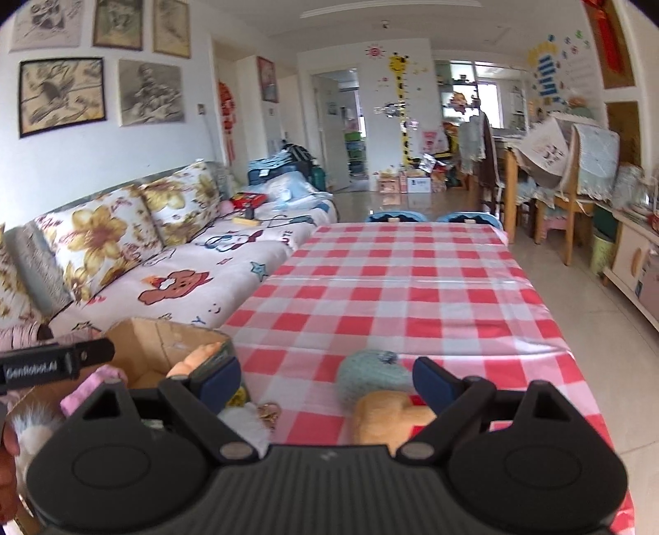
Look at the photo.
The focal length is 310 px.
> Taking depth into account, what's the distance between the yellow plush located at (387, 416) and the spot at pixel (130, 345)? Roughly is fine.
36 centimetres
> Can you tell how far the teal knitted toy located at (371, 373) is from the camera? Roughly is fine.
30 centimetres
> If you stretched a string from the box located at (165, 342) straight to the teal knitted toy located at (371, 373), how long would it be? Roughly is fine.
26 centimetres
> From the viewpoint of this shot, is the yellow plush located at (387, 416) under 46 centimetres away? (yes/no)
Yes
> is the spot at pixel (170, 214) closer than 300 centimetres to the camera
(yes/no)
Yes
> Judging by depth only, is the box located at (165, 342) nearer to the viewer than the spot at pixel (466, 258)? (yes/no)
Yes
> At what distance from the camera does the spot at pixel (384, 275) appear? Roughly is fine.
62 centimetres
